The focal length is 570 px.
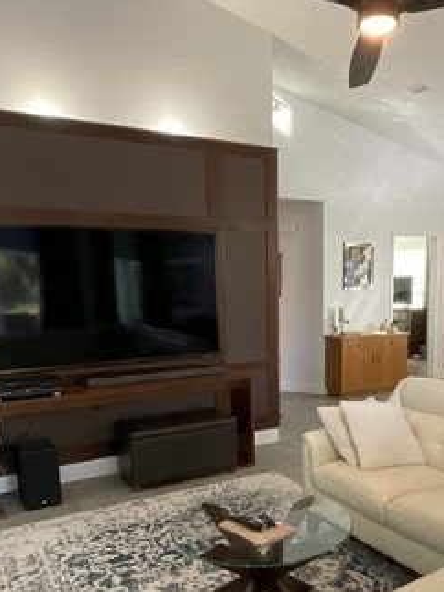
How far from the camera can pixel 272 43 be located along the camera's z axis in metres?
5.16

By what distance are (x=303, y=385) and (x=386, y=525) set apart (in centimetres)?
462

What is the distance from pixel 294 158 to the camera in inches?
262

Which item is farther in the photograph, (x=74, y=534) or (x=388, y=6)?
(x=74, y=534)

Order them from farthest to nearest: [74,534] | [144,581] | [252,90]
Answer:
1. [252,90]
2. [74,534]
3. [144,581]

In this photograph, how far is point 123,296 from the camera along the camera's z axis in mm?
4356

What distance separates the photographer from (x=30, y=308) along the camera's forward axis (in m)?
4.08

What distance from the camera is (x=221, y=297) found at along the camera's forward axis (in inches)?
188

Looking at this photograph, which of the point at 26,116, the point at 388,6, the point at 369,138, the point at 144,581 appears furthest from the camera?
the point at 369,138

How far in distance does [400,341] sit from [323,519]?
4.80 m

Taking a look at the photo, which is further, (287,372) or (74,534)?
(287,372)

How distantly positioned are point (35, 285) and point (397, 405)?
2519mm

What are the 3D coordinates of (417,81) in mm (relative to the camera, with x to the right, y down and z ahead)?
(1748, -1831, 5105)

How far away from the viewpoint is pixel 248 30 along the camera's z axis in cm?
496

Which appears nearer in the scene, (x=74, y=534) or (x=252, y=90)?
(x=74, y=534)

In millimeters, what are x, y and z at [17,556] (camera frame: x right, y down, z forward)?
(-1079, 1424, 3088)

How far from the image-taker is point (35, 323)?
409 cm

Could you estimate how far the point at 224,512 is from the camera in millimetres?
2520

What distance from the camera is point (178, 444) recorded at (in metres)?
4.04

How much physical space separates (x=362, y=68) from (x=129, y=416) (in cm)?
295

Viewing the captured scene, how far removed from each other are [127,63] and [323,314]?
140 inches

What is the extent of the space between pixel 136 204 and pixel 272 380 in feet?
6.07

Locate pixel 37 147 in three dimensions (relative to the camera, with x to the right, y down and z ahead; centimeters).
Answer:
(-118, -94, 423)
